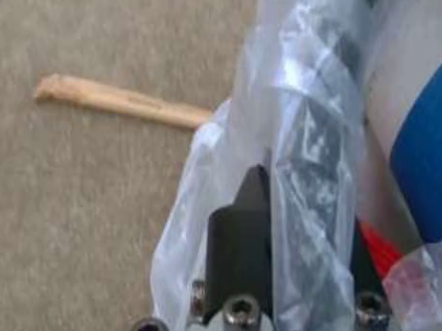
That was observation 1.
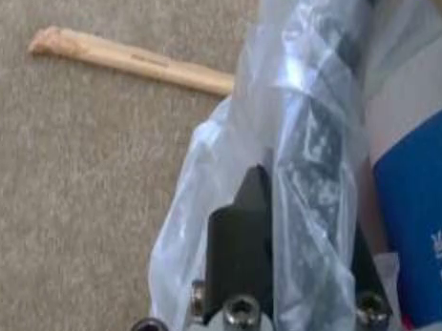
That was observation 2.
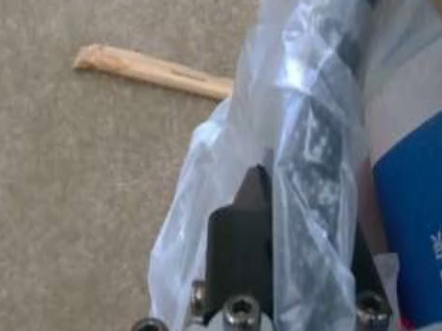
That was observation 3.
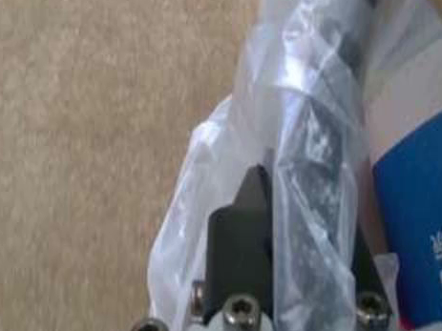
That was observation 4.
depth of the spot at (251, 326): 9.8 cm
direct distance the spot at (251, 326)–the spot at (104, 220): 36.6 cm
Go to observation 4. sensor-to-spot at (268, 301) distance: 10.5 cm
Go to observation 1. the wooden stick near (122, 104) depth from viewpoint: 49.0 cm
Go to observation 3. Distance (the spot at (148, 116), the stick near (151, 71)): 3.5 cm
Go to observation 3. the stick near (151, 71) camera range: 47.4 cm
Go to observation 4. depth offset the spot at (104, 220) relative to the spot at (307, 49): 32.2 cm
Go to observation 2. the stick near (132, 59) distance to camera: 45.4 cm
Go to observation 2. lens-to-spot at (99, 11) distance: 48.9 cm
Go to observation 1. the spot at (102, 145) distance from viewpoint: 48.1 cm
